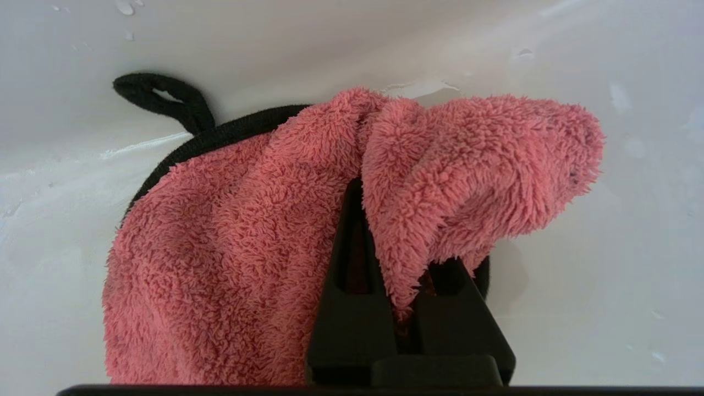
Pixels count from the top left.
Does the gap between the lens and the spot at pixel column 61, row 185 exceed 10 in? Write 1 for yes and 0 for no. -> 0
If I'm looking through this camera, how far away is the spot at pixel column 20, row 221? (Unit: inches) No need to be exact. -> 6 in.
what depth is the spot at pixel column 61, row 292 at
(Unit: inches) No need to be exact. -> 6 in.
How far back from the lens is the spot at pixel column 76, row 253? (Unit: inches) No need to be exact. -> 6 in.
Estimate the camera's range to the spot at pixel column 322, row 77. (Unit: inches) No need to be exact. -> 6 in.
